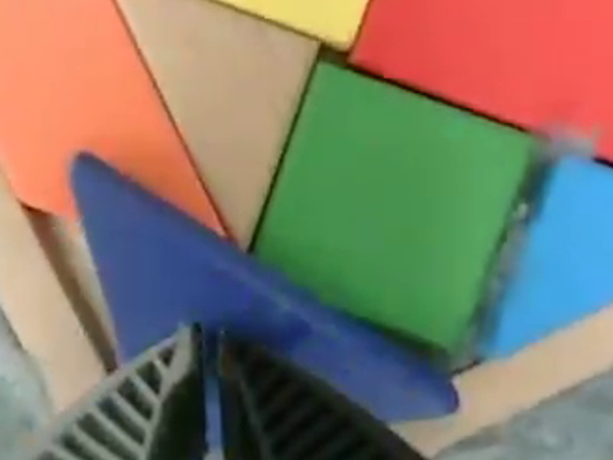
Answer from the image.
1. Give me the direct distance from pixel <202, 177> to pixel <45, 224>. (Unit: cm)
2.5cm
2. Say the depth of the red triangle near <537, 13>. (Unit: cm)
12.7cm
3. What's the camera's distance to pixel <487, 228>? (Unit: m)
0.128m
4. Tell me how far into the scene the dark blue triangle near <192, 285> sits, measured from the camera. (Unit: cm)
12.2cm
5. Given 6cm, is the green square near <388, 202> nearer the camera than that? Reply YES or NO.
NO
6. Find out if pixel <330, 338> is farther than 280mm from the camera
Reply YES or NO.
NO
